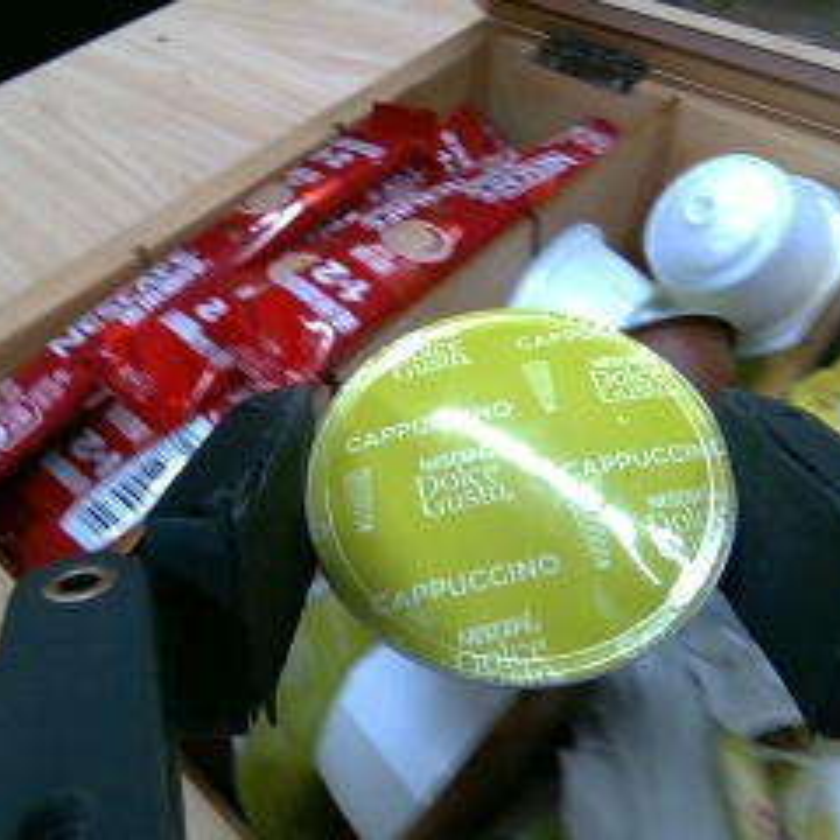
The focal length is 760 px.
> Turn this picture upside down. Is the yellow-green cappuccino capsule at column 519, row 488 then on the left or right of the white capsule at column 743, row 225?
right
> If the white capsule at column 743, row 225 were exchanged with the yellow-green cappuccino capsule at column 519, row 488, would the white capsule at column 743, row 225 have to travel leftward in the camera's view?
yes
> Pulled directly away from the camera, would the white capsule at column 743, row 225 lead the way ahead of the yellow-green cappuccino capsule at column 519, row 488?
yes
> Suppose the image is rotated 180 degrees. Which of the white capsule at column 743, row 225 or the yellow-green cappuccino capsule at column 519, row 488 would end up nearer the bottom edge?
the white capsule
> Plotting raw top-origin pixel (x, y) centers on a standard y-up chart, which point sits nearer the chart's bottom, the white capsule at column 743, row 225 or the yellow-green cappuccino capsule at column 519, row 488?
the white capsule
